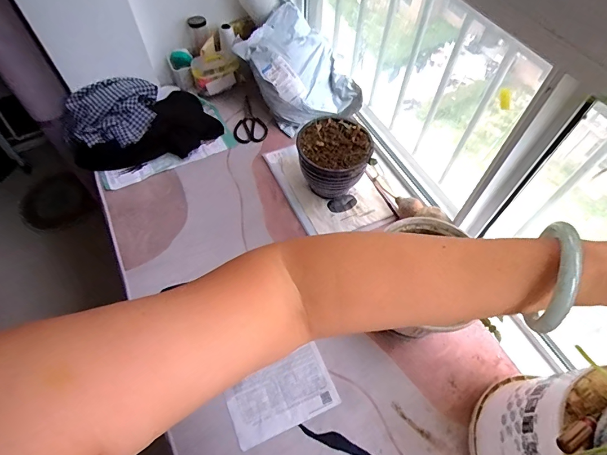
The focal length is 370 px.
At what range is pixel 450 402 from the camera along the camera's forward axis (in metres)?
0.74

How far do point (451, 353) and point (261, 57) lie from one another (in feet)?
2.97

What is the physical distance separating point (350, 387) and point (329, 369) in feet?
0.18

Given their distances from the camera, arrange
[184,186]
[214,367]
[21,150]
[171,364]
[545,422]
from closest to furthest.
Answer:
[171,364] < [214,367] < [545,422] < [184,186] < [21,150]

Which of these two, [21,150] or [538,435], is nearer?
[538,435]

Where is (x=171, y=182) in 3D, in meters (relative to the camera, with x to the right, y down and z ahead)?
(-0.360, -0.124, 1.008)

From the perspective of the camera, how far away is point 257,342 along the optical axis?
0.24 meters

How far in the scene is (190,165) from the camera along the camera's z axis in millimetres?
1037

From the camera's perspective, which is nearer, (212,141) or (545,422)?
(545,422)

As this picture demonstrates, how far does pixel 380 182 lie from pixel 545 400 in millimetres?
628

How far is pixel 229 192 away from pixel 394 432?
686mm

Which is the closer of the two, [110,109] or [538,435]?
[538,435]

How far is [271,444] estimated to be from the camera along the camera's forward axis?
27.20 inches

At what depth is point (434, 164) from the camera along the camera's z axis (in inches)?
40.80

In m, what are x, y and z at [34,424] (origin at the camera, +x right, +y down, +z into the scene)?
(-0.112, 0.082, 0.154)

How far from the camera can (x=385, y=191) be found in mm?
1015

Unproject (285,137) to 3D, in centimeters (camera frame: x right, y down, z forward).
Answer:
(-5.5, -27.3, 112.3)

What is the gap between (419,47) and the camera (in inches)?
35.98

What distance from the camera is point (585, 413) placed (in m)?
0.49

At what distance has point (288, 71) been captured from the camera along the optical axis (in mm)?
1032

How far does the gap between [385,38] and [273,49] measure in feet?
1.01

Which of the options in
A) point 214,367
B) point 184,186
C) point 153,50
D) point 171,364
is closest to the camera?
point 171,364

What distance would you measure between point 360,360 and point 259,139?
672mm
